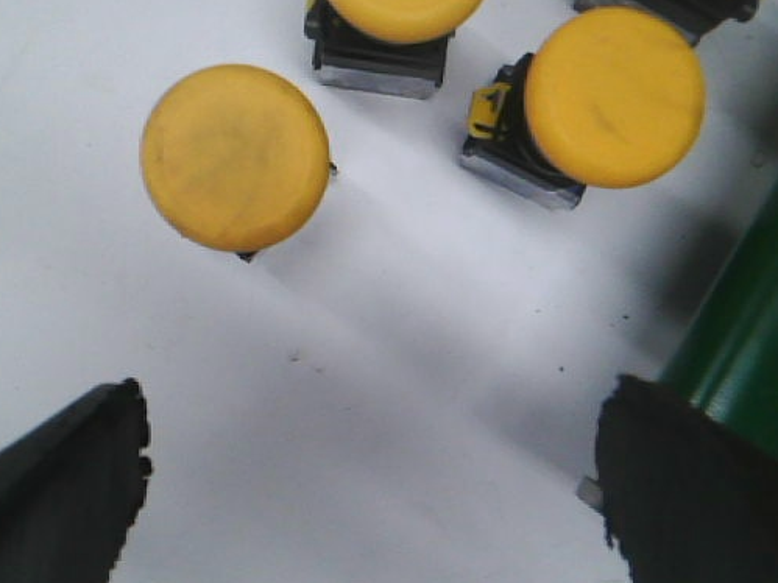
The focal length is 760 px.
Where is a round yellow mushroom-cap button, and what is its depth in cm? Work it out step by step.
Location: (236, 158)
Edge pixels: (150, 115), (320, 200)
Size in pixels = √((320 − 150)² + (200 − 115)²) = 190 px
Physical size ≈ 3.8 cm
Distance = focal length × physical size ÷ size in pixels = 760 × 3.8 ÷ 190 = 15.2 cm
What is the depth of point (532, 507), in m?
0.233
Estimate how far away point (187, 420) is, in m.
0.225
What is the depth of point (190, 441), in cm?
22.5
